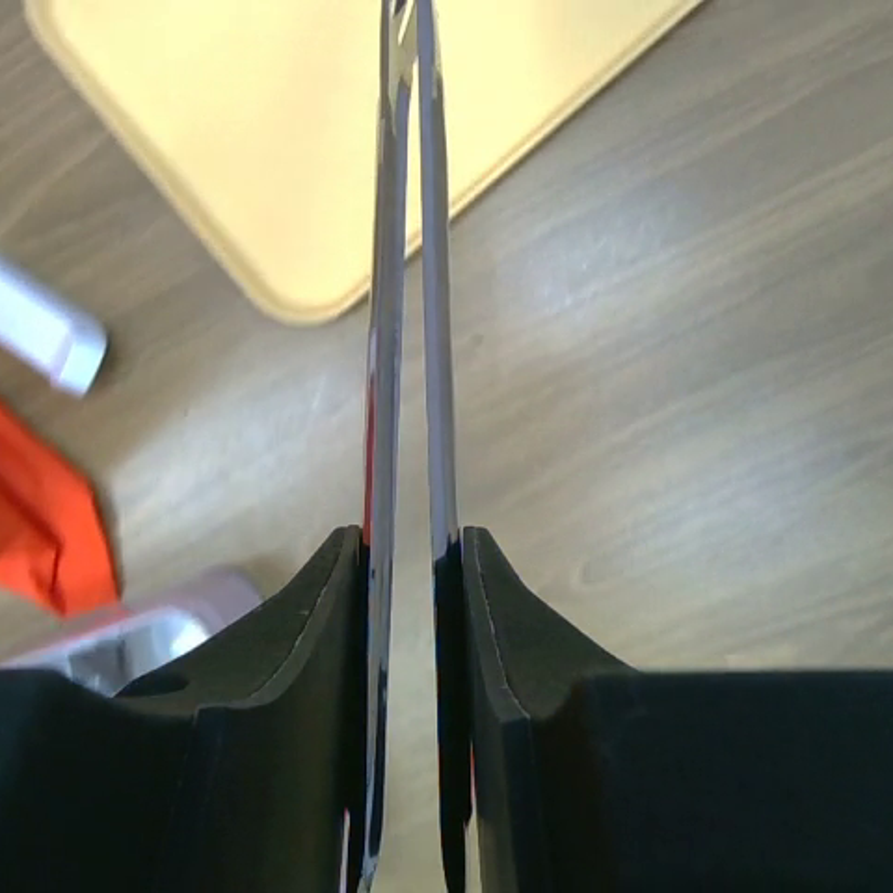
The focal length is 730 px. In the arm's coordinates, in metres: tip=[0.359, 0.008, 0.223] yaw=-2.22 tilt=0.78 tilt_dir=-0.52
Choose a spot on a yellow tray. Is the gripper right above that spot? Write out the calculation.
Yellow tray: at (240, 101)
Where the gripper would land: (484, 448)
Offset right in the image ≈ -0.114 m
Offset up in the image ≈ 0.167 m
Image right, in the arm's axes = (cos(yaw), sin(yaw)) = (cos(-2.22), sin(-2.22)) = (-0.605, -0.797)
Image up, in the arm's axes = (-sin(yaw), cos(yaw)) = (0.797, -0.605)
Move = offset right × image right + offset up × image up = -0.114 × (-0.605, -0.797) + 0.167 × (0.797, -0.605) = (0.202, -0.010) m
New position = tip + move = (0.359, 0.008) + (0.202, -0.010) = (0.561, -0.002) m
Distance to move = √(0.202² + (-0.010)²) = 0.202 m
Lined up (within 0.02 m)? 0.202 ≥ 0.02, so no
